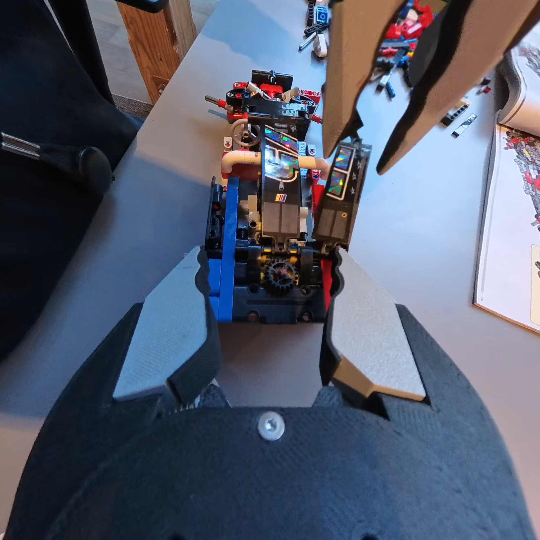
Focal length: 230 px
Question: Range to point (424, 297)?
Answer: 20.0 cm

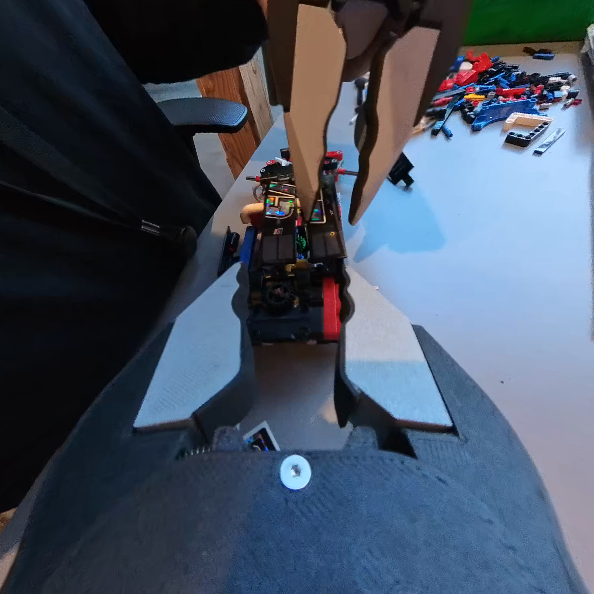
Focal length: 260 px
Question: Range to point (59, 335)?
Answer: 16.7 cm

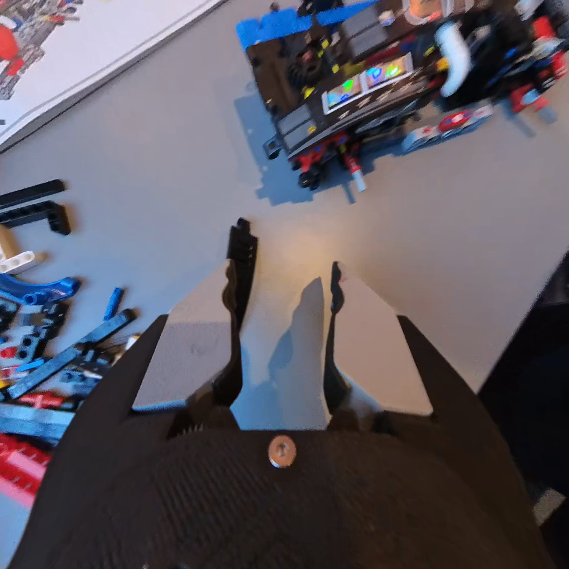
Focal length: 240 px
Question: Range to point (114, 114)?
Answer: 18.0 cm

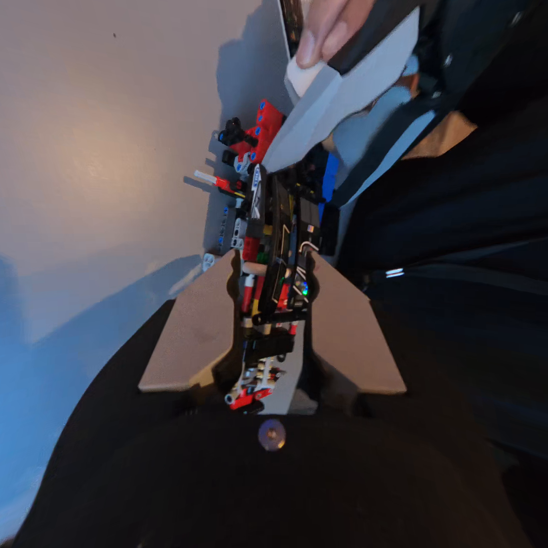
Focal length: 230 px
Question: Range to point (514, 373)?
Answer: 19.3 cm

